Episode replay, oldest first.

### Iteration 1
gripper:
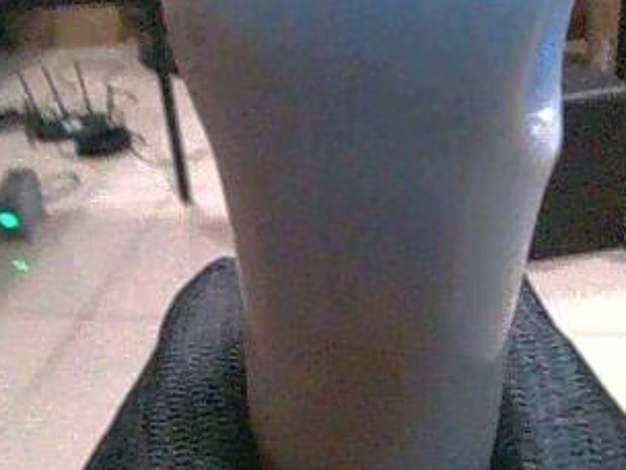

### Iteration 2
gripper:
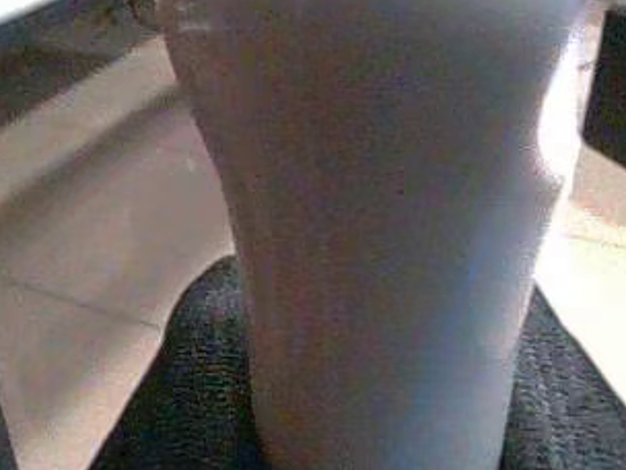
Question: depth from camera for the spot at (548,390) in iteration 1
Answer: 66 mm


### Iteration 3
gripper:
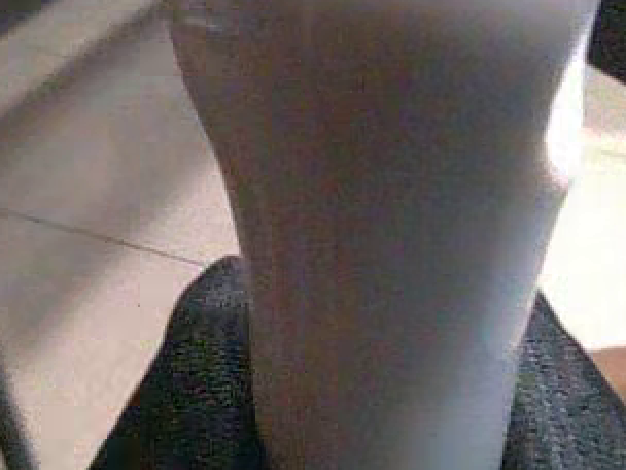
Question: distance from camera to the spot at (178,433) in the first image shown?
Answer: 61 mm

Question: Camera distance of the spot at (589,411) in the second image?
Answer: 64 mm

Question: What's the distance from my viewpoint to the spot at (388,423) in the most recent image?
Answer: 58 mm

